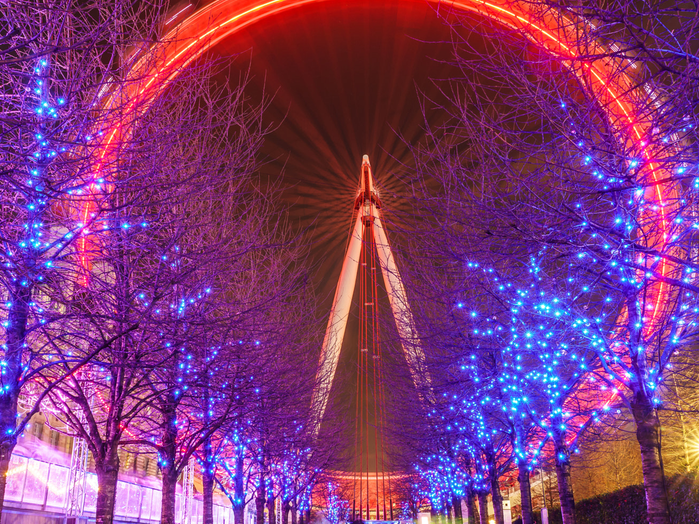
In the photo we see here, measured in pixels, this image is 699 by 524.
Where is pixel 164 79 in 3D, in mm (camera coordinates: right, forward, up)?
(-3143, 11185, 3080)

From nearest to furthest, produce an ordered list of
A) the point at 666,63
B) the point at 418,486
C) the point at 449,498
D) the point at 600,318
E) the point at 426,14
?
the point at 666,63, the point at 600,318, the point at 426,14, the point at 449,498, the point at 418,486

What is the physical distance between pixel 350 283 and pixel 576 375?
3443 cm

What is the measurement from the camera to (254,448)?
2518 centimetres

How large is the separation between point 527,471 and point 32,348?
14.0 meters

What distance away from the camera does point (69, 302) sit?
392 inches

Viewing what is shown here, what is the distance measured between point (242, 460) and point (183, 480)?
5.37 meters

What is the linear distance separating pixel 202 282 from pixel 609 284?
737cm

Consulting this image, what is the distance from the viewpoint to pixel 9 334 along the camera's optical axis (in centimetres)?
930

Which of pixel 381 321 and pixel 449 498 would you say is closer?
pixel 381 321

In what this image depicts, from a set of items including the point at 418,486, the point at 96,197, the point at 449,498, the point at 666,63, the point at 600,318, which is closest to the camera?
the point at 666,63

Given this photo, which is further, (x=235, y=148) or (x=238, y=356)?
(x=238, y=356)

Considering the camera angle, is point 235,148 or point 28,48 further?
point 235,148

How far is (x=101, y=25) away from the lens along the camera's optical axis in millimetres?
6797

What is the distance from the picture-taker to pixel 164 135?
355 inches

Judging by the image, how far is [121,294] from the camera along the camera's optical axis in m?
8.99

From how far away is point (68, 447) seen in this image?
4818 cm

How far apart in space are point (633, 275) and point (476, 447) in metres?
16.9

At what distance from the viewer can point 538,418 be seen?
16406 mm

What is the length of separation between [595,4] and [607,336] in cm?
602

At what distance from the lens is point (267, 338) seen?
62.4 ft

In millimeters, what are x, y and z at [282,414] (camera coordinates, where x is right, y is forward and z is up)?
(-2363, 22609, -5393)

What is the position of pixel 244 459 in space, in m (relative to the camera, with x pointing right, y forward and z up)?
(-4.70, 28.82, -8.92)
